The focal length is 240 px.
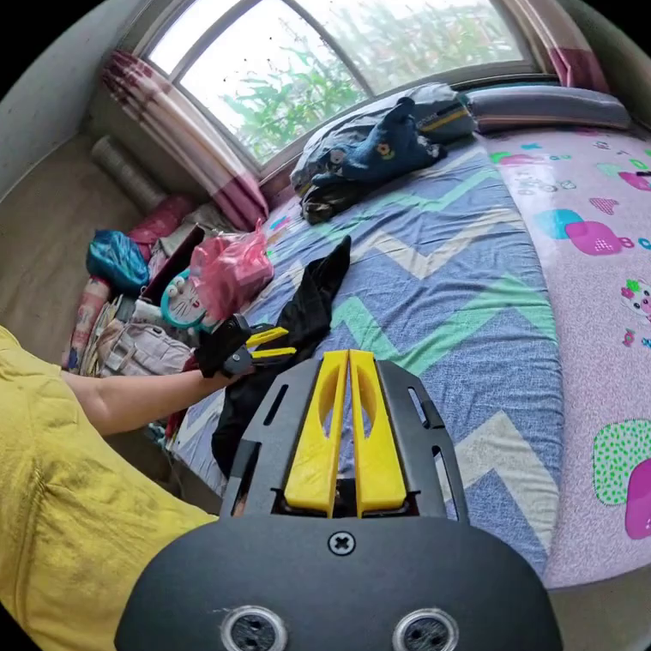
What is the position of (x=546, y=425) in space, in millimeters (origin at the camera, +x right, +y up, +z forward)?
(155, -65, 114)

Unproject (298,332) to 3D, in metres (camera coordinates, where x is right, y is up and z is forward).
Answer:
(-0.042, -0.010, 0.369)

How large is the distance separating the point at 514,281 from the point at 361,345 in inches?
7.36

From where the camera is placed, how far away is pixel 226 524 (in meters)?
0.042

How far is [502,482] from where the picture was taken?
0.113 m

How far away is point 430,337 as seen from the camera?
225 millimetres

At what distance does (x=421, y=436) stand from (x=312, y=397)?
4.2 cm

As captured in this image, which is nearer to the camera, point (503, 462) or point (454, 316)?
point (503, 462)

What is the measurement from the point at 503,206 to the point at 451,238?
99 millimetres

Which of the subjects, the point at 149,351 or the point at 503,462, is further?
the point at 149,351

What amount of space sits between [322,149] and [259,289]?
468 mm

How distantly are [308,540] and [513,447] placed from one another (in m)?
0.163

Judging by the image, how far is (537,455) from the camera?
0.107 meters

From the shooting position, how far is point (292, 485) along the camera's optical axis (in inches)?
2.26

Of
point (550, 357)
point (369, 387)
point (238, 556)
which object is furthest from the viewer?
point (550, 357)

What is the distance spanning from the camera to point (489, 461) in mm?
127

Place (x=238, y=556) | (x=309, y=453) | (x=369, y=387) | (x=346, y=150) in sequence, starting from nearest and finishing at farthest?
(x=238, y=556)
(x=309, y=453)
(x=369, y=387)
(x=346, y=150)

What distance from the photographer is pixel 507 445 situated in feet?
0.413

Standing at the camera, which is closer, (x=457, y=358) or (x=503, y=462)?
(x=503, y=462)

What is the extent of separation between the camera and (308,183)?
727 mm

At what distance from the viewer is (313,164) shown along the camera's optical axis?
0.676 meters

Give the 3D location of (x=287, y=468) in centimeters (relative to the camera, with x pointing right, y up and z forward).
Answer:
(-1.1, -4.1, 6.2)

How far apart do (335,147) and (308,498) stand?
786 millimetres
